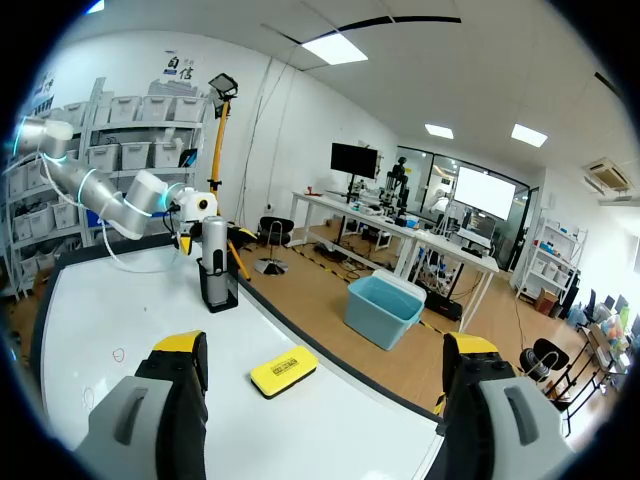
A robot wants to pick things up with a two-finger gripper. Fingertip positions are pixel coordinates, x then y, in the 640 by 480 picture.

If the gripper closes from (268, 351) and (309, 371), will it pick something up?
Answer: No

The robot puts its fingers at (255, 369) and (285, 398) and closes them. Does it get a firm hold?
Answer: Yes

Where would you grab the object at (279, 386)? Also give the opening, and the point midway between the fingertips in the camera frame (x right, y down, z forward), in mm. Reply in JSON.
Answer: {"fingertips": [[278, 353], [313, 385]], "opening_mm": 86, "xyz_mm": [-50, 206, 302]}

